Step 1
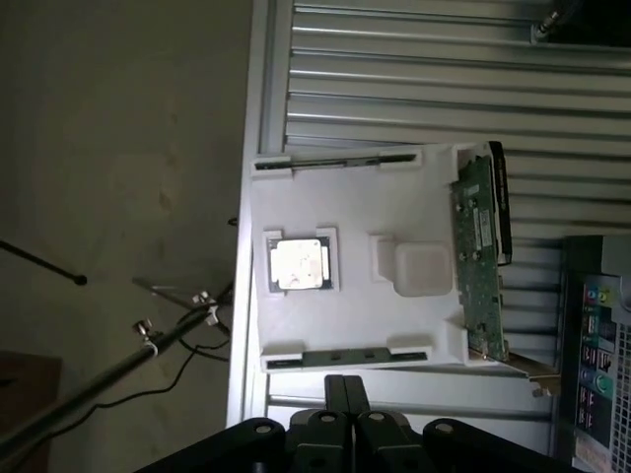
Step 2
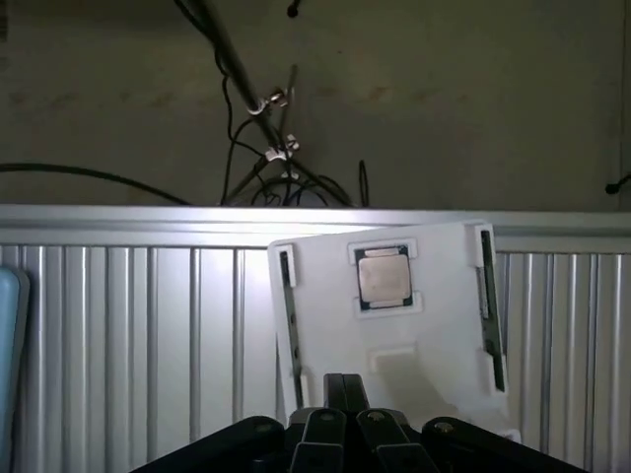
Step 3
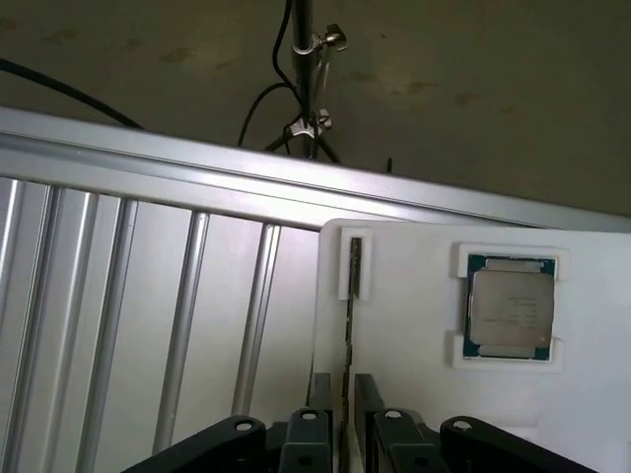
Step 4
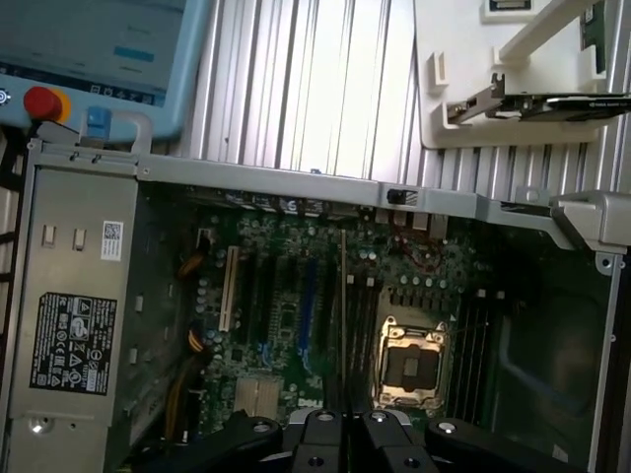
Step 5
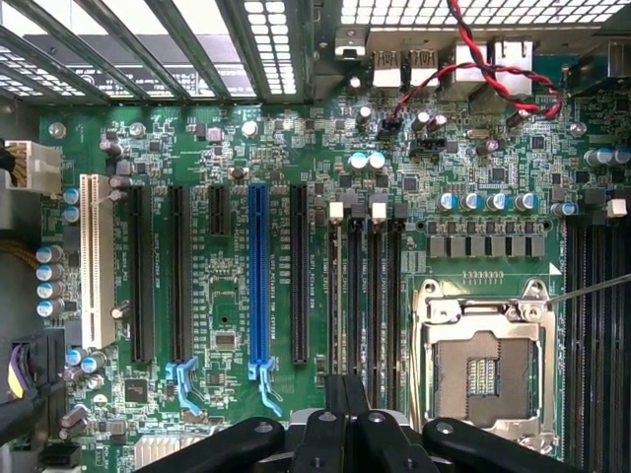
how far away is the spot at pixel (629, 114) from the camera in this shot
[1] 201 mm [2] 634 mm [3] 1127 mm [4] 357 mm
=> [1] 201 mm
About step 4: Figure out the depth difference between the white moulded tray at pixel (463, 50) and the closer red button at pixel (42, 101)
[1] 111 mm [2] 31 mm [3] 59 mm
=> [3] 59 mm
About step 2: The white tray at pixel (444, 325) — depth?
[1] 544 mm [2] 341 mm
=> [2] 341 mm
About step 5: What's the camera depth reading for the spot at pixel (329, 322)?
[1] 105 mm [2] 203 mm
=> [2] 203 mm
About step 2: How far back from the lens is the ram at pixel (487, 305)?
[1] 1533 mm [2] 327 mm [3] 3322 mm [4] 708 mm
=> [2] 327 mm
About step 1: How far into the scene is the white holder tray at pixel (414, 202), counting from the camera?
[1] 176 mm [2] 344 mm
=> [2] 344 mm
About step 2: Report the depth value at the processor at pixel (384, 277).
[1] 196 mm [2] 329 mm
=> [2] 329 mm
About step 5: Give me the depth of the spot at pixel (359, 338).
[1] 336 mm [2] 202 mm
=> [2] 202 mm
